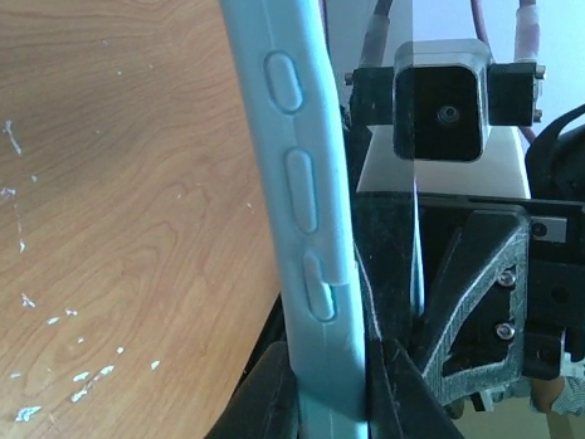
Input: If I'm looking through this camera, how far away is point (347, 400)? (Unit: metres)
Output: 0.077m
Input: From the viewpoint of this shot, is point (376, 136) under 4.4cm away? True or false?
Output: false
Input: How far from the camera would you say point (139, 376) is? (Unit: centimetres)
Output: 32.2cm
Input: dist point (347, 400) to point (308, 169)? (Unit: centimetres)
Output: 3.7cm
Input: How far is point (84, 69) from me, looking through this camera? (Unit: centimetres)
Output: 33.8cm
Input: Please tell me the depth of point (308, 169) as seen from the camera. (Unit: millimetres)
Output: 64mm
